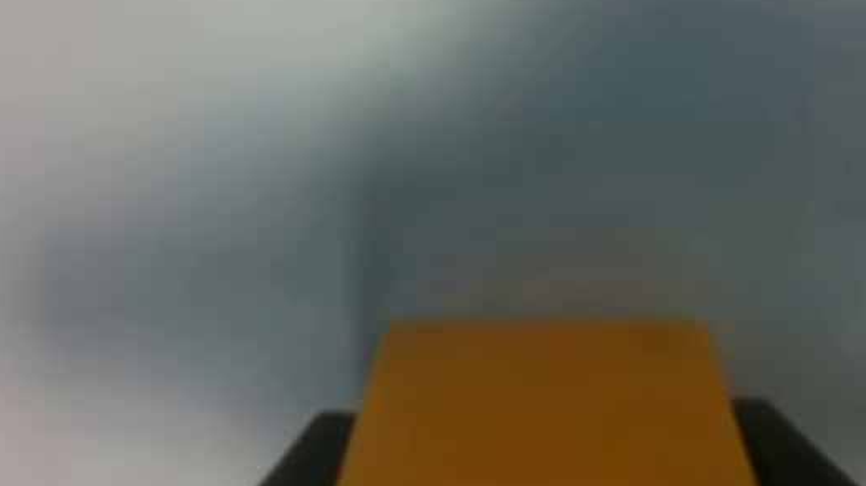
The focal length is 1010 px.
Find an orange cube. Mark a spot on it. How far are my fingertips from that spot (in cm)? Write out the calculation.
Where the fingertips would meet: at (520, 453), depth: about 12.0 cm
Orange cube: at (531, 458), depth: about 10.0 cm
Ahead = object depth - fingertip depth = 10.0 - 12.0 = -2.0 cm
Right of the fingertips: about 0.1 cm
Down from the fingertips: about -0.4 cm
Total distance = sqrt(ahead^2 + right^2 + down^2) = sqrt((-2.0)^2 + 0.1^2 + (-0.4)^2) = 2.0 cm
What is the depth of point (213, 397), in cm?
12.8
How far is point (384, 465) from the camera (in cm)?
10.0
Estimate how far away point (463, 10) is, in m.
0.112
